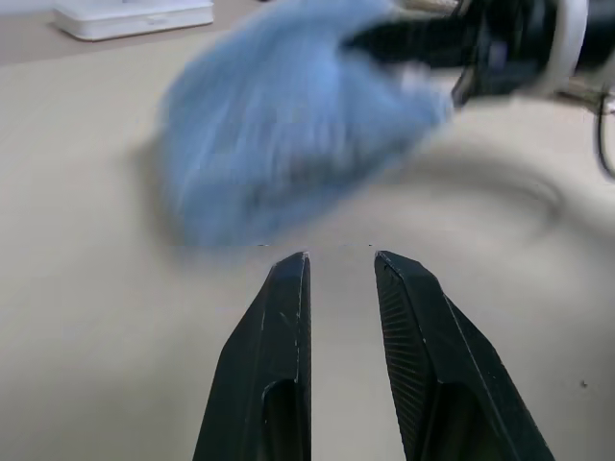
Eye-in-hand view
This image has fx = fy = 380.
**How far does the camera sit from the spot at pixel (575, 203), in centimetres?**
28.2 centimetres.

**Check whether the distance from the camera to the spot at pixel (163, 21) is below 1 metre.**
Yes.

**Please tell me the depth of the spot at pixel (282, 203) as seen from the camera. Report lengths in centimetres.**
21.6 centimetres.

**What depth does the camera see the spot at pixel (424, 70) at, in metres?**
0.222 metres.

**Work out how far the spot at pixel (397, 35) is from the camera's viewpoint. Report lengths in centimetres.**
21.5 centimetres.

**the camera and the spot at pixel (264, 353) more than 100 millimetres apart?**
No.

